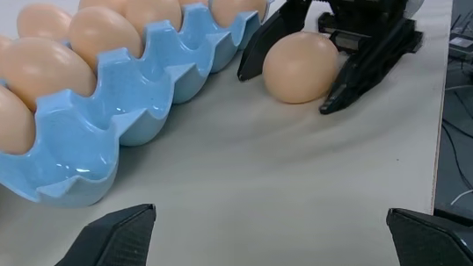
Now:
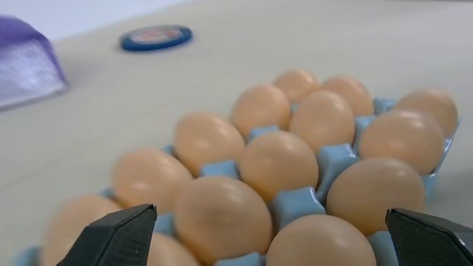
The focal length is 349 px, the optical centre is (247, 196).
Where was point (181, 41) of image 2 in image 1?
out of view
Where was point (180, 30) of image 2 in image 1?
out of view
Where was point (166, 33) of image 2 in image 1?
out of view
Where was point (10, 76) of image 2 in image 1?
out of view
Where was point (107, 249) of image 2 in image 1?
on the gripper
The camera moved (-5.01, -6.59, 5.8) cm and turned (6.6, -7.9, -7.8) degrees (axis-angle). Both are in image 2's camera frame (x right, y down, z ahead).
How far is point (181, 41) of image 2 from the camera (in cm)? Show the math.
Match in image 1: out of view, so can't triangulate
Depth ≈ 53.3 cm
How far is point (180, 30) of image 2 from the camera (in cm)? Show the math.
Match in image 1: out of view, so can't triangulate
Depth ≈ 57.1 cm
